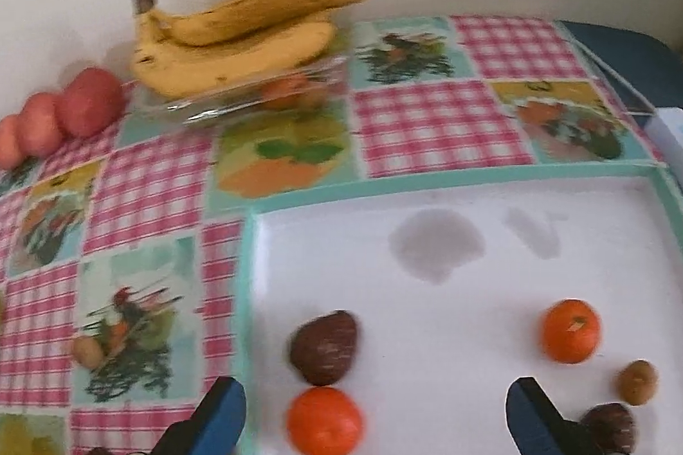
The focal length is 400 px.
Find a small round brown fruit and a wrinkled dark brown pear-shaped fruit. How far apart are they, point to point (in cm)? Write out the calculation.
Small round brown fruit: pixel (637, 382), depth ≈ 18.0 cm
Wrinkled dark brown pear-shaped fruit: pixel (323, 347), depth ≈ 19.2 cm
Offset across the image ≈ 17.5 cm
Depth offset = 19.2 - 18.0 = 1.2 cm
Straight-line distance = √(offset across the image² + depth offset²) = √(17.5² + 1.2²) = 17.5 cm
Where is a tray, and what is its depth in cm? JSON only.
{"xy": [601, 234], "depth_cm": 23.9}
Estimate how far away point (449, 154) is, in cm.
27.1
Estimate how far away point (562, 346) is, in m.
0.190
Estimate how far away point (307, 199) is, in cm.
23.7
